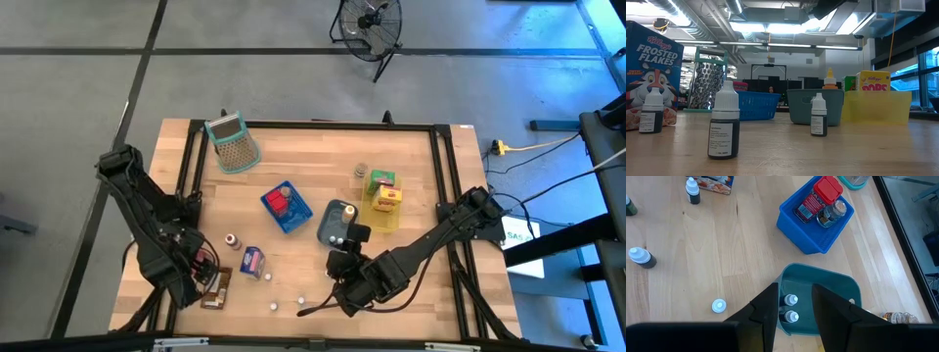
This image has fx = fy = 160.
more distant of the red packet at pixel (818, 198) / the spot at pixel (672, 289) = red packet at pixel (818, 198)
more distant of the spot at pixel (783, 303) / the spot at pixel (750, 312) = spot at pixel (783, 303)
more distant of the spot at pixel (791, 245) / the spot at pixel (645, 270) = spot at pixel (791, 245)
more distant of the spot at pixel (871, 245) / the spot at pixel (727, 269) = spot at pixel (871, 245)
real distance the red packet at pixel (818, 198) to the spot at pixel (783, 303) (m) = 0.195
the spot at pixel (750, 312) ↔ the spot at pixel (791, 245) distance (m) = 0.266
